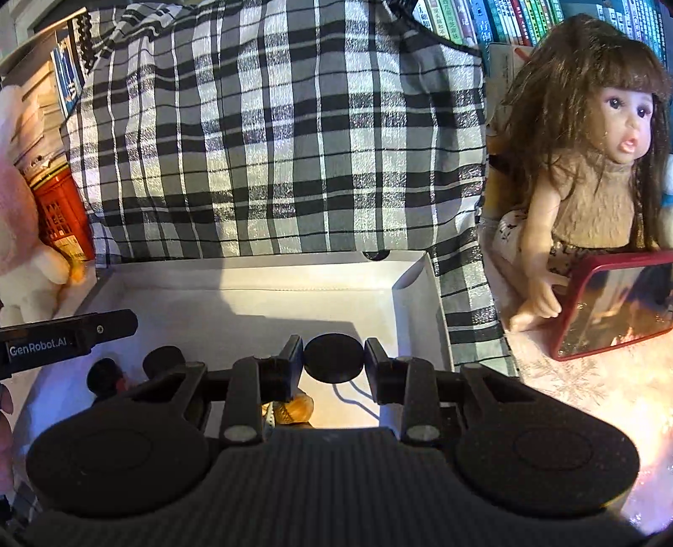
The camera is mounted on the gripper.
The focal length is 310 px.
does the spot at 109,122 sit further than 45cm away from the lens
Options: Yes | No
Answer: No
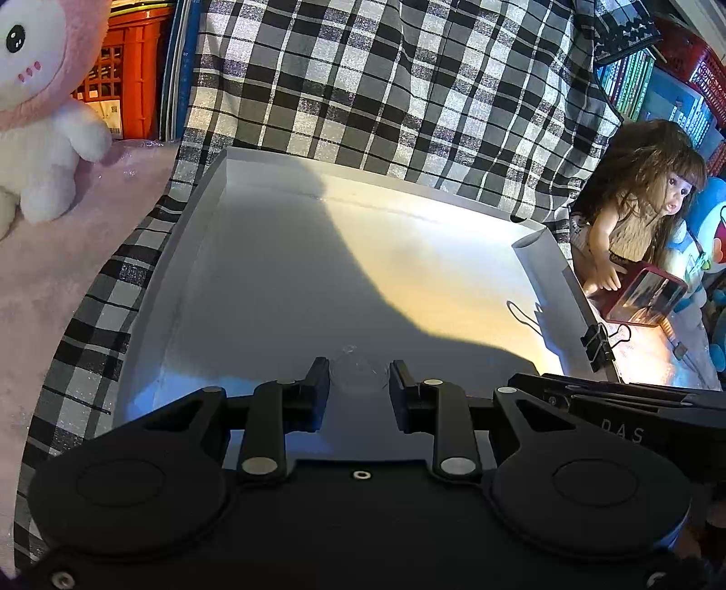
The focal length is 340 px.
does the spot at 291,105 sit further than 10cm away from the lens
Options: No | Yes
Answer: Yes
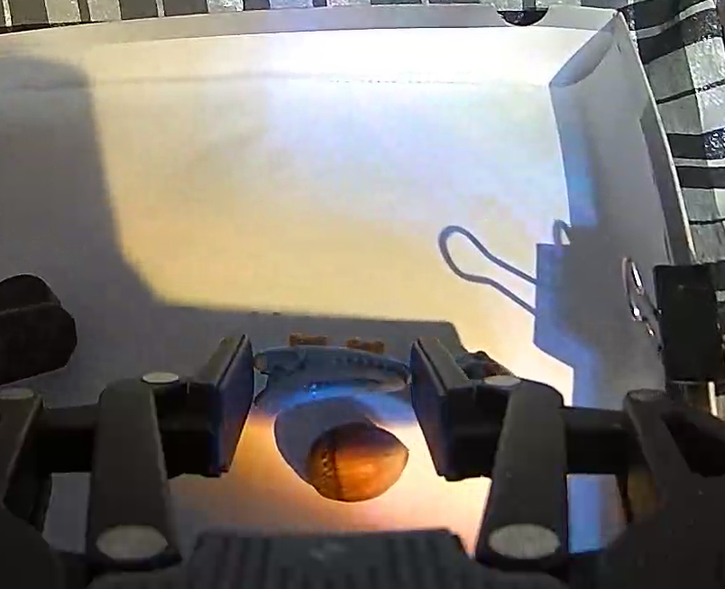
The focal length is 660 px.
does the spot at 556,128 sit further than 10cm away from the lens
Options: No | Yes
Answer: Yes
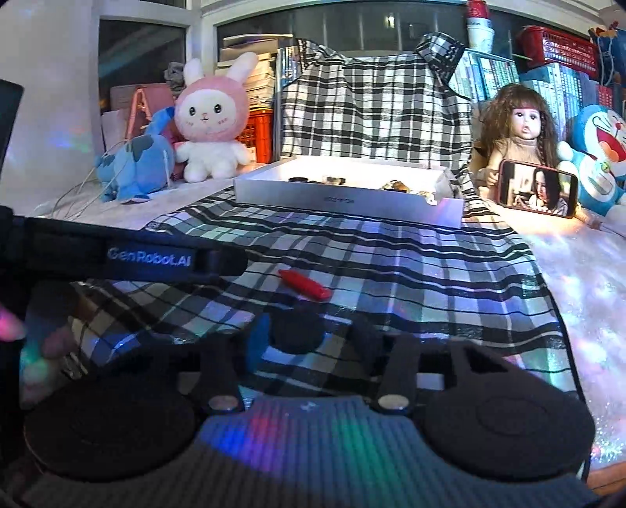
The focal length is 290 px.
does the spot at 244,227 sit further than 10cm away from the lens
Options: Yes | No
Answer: Yes
